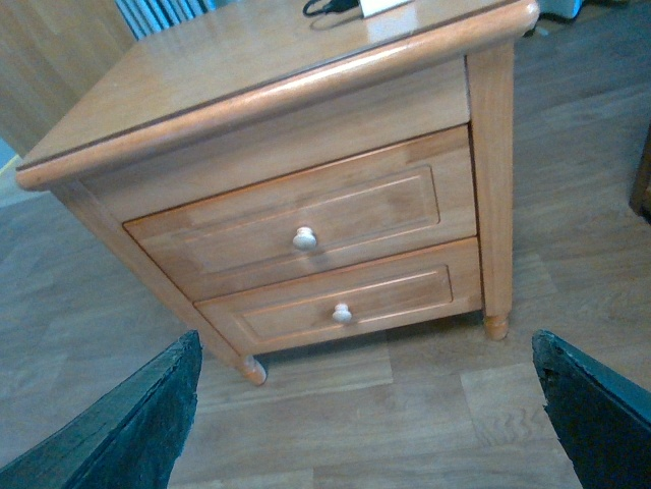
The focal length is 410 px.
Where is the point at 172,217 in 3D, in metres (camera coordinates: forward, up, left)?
(0.435, 0.034, 0.166)

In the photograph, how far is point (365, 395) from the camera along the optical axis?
649 mm

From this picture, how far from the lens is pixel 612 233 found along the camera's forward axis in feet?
2.308

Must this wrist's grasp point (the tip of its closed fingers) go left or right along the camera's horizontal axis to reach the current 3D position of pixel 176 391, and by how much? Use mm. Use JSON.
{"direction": "left", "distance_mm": 40}

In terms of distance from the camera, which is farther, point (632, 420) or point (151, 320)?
point (151, 320)

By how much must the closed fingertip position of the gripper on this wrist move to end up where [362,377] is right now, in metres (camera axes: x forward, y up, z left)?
(0.571, -0.190, -0.052)

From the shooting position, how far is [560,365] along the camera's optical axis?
0.087m

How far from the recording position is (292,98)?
0.330 meters

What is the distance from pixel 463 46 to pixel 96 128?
0.341 meters

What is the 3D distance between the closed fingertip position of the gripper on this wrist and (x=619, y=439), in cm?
5.4

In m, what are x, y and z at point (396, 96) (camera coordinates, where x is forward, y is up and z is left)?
(0.343, 0.130, -0.059)

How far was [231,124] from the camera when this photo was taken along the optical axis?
34.6 cm

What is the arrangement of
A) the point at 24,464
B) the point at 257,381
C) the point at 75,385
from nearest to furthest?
1. the point at 24,464
2. the point at 257,381
3. the point at 75,385

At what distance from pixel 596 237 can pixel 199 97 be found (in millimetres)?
694

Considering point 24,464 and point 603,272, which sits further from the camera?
point 603,272

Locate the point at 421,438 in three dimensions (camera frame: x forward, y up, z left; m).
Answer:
(0.579, -0.272, -0.137)

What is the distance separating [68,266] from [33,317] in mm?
184

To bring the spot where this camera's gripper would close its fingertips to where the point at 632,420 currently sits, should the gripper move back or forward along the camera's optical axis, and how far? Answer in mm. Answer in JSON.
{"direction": "back", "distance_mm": 32}

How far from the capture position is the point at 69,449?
0.208ft

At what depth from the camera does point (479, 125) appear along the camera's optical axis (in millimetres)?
364

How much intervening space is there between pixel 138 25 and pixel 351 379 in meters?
1.198

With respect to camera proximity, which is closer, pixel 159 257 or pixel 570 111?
pixel 159 257

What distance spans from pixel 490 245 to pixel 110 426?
0.468 metres

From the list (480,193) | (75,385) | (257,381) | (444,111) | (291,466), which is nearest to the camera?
(444,111)

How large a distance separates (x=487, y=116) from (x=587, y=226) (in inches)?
19.84

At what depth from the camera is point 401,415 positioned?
610 millimetres

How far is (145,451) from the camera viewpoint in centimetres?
7.7
